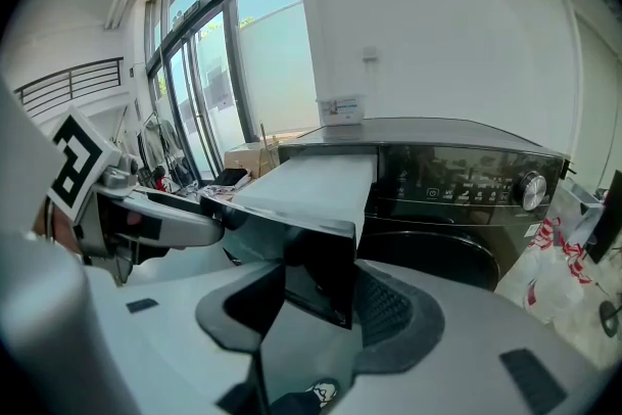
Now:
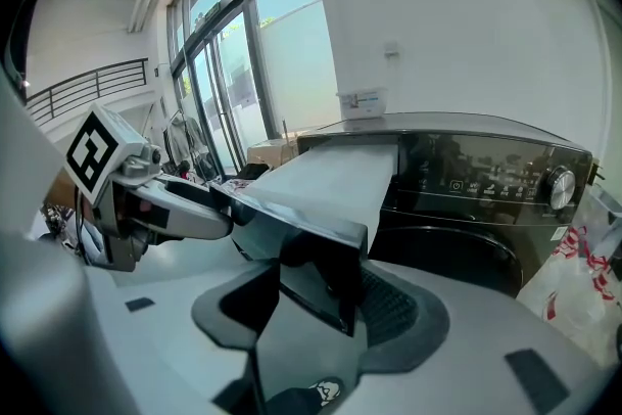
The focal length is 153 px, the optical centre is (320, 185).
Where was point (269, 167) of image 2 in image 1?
[247, 171]
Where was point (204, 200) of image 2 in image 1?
moved
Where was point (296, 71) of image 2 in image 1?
[275, 73]
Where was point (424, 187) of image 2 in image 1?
[402, 195]
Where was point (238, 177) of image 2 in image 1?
[216, 183]
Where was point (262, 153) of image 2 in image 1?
[240, 157]
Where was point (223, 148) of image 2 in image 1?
[199, 152]
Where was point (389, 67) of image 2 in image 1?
[367, 72]
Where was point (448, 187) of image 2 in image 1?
[425, 194]
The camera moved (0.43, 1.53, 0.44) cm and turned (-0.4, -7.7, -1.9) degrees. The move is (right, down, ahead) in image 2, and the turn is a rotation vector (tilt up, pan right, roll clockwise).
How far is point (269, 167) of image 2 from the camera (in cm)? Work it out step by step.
In image 1: (247, 171)
Lens distortion: small
With the camera's turn undone = (247, 171) rotated by (0.4, 7.7, 1.9) degrees = (271, 169)
Shift in x = 271 - 269 = 2 px, too small to triangulate
Depth ~ 121.9 cm
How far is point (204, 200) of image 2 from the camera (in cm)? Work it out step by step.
In image 1: it moved, so can't triangulate
Depth ~ 18.4 cm
